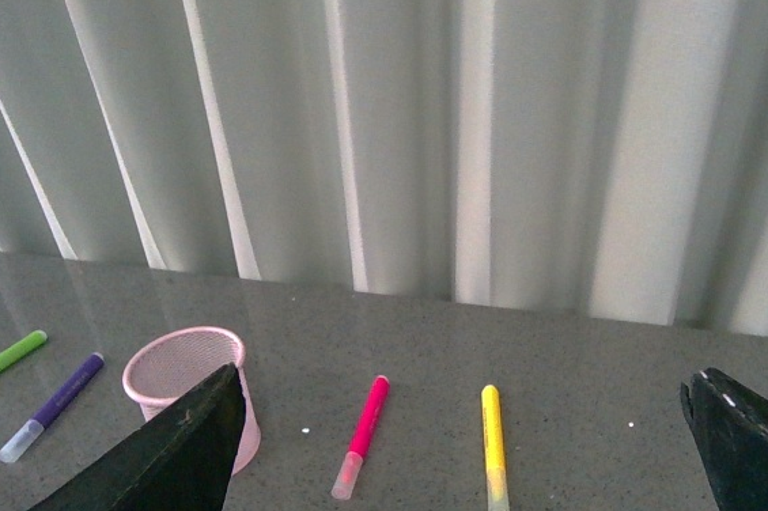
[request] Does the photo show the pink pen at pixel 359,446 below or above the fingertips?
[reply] Below.
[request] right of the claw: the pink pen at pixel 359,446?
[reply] No.
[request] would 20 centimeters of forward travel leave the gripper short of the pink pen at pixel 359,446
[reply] Yes.
